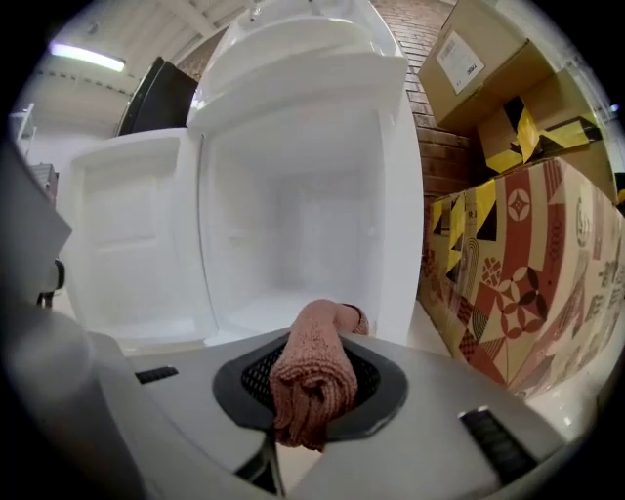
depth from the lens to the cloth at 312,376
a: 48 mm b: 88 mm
a
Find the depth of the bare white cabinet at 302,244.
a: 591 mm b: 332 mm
b
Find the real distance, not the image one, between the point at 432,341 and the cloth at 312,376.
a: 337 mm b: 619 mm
a
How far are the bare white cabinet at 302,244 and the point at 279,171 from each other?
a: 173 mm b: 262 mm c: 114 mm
a
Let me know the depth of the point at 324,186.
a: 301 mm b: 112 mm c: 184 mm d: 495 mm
a
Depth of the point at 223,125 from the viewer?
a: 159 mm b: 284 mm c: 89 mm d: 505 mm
a
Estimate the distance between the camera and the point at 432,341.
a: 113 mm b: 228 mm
b
